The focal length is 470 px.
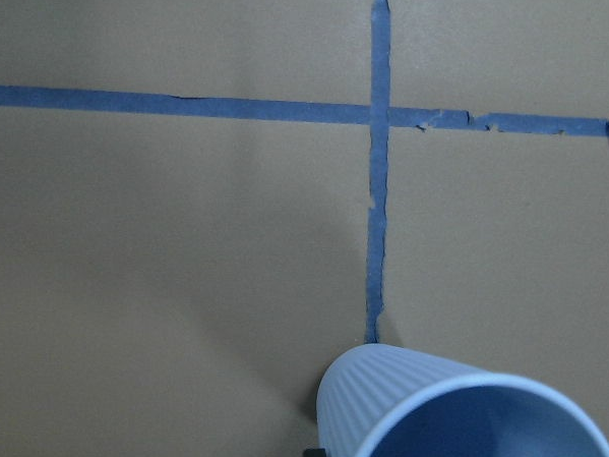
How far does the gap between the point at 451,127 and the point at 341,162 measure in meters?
0.061

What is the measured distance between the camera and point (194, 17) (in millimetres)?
231

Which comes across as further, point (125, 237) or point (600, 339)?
point (600, 339)

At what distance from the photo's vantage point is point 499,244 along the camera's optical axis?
248 mm

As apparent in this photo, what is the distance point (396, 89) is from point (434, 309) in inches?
4.52

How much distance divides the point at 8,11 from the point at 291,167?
0.153 m

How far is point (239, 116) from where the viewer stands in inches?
9.19

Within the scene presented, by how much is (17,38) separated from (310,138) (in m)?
0.148

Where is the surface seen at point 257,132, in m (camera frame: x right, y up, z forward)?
(-0.023, 0.048, 0.234)

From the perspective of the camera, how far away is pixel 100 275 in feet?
0.743

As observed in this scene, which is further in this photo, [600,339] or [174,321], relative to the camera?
[600,339]

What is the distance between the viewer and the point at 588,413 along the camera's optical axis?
9.96 inches

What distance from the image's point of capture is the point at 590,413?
0.253 meters

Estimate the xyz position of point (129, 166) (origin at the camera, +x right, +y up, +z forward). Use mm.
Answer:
(-85, 30, 228)

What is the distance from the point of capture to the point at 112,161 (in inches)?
8.93

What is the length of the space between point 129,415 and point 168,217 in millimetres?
97

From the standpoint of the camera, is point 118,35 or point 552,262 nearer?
point 118,35

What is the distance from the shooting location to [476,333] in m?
0.247

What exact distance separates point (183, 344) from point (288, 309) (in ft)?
0.176

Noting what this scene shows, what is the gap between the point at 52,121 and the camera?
8.81 inches

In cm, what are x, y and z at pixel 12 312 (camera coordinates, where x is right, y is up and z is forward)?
(-13.8, -4.0, 22.2)
